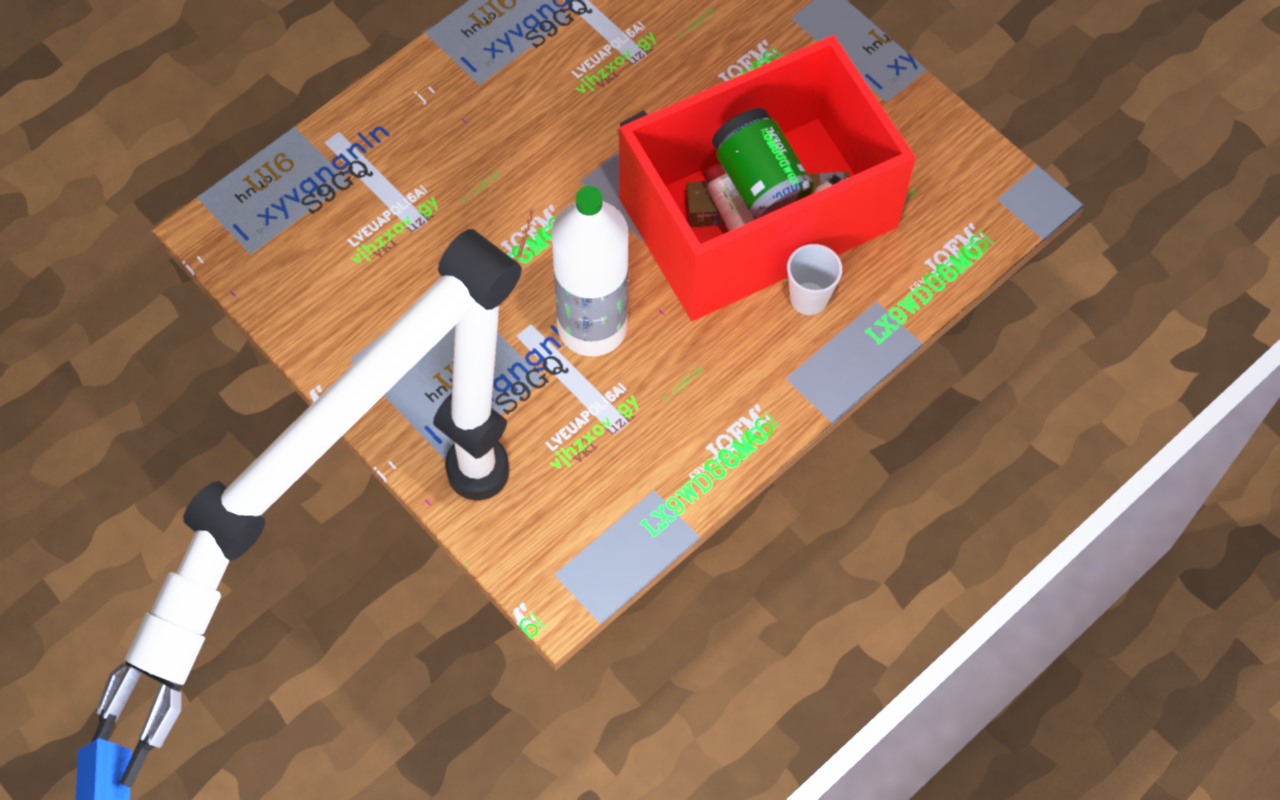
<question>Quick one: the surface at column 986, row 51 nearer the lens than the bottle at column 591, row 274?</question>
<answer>no</answer>
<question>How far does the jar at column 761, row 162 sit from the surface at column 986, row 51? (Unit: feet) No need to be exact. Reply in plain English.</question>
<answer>As the crow flies, the surface at column 986, row 51 to the jar at column 761, row 162 is 4 ft.</answer>
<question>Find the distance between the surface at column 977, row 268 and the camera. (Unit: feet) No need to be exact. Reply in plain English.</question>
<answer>Looking through the camera, the surface at column 977, row 268 is about 8 ft away.</answer>
